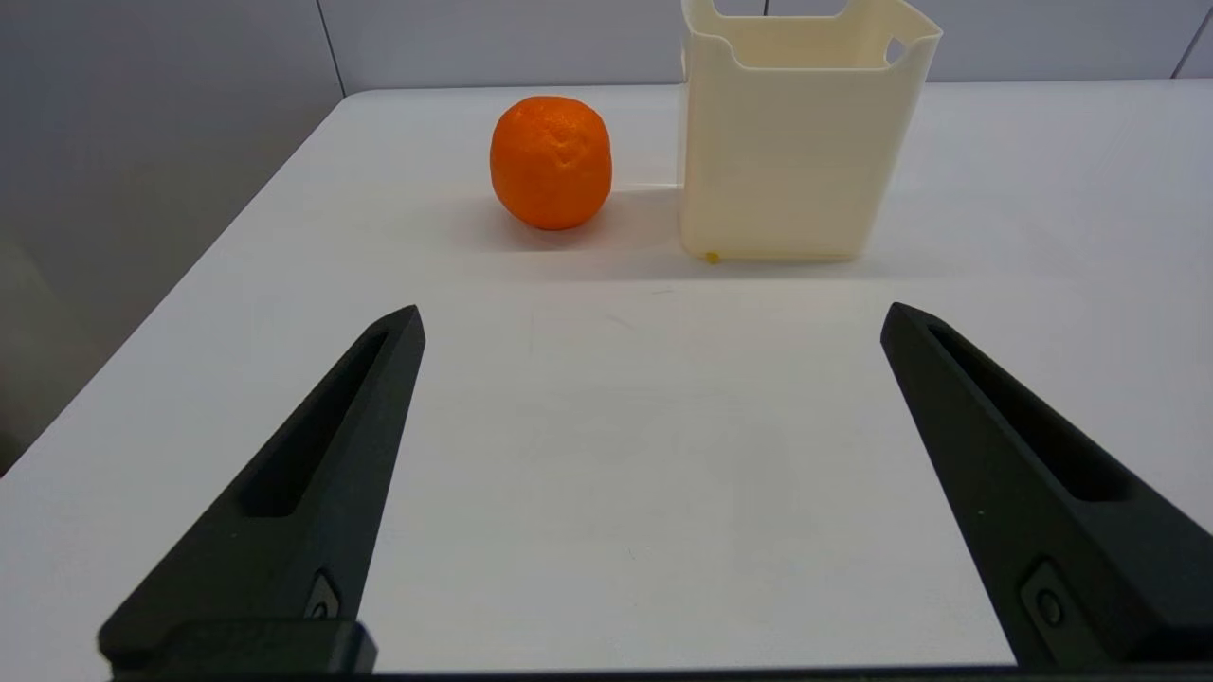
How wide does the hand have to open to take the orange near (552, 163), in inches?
Around 2.8in
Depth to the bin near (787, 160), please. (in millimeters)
Around 315mm
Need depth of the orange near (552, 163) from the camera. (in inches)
Around 13.4in
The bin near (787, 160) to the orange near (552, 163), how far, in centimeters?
Around 12.7cm
